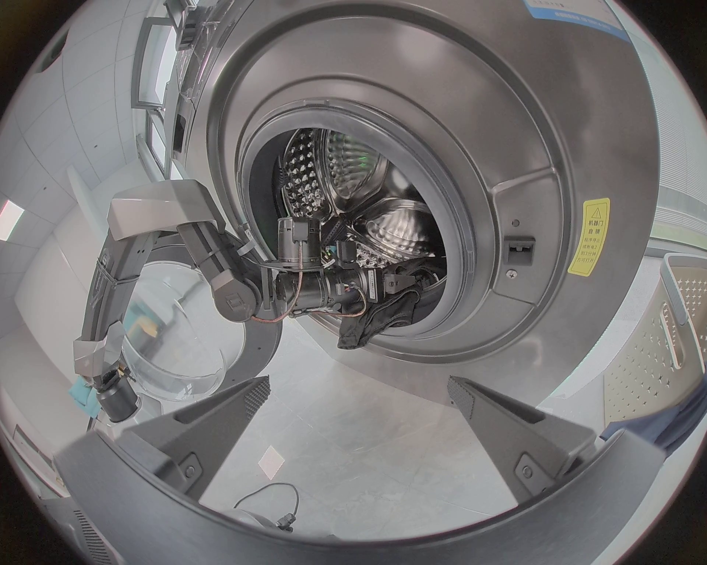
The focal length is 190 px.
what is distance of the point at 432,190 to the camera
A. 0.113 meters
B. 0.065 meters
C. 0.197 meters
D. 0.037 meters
A. 0.113 meters
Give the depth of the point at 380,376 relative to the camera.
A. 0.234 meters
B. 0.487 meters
B. 0.487 meters
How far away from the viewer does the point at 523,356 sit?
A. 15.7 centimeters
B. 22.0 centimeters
A. 15.7 centimeters
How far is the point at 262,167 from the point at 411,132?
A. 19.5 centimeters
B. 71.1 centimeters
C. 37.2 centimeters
A. 19.5 centimeters
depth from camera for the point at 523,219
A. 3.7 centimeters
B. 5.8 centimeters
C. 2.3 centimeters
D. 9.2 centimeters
D. 9.2 centimeters
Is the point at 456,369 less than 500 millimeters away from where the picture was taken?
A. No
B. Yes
B. Yes
